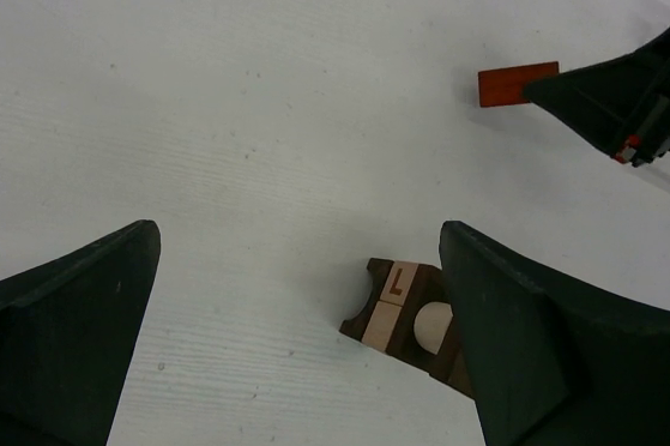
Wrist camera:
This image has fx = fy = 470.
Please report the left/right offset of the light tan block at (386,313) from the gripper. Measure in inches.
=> right: 2.0 inches
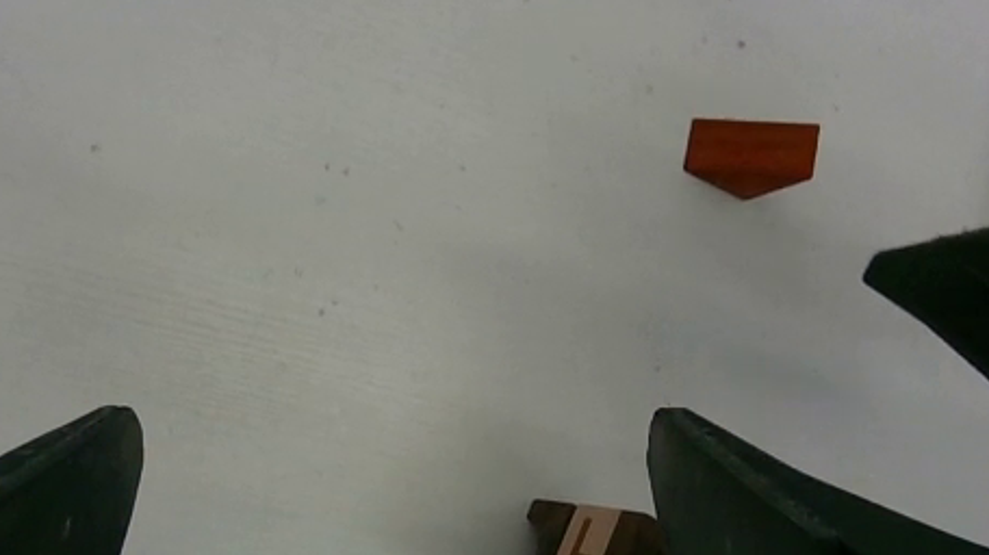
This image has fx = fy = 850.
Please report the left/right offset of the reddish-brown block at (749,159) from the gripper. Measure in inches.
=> right: 6.5 inches
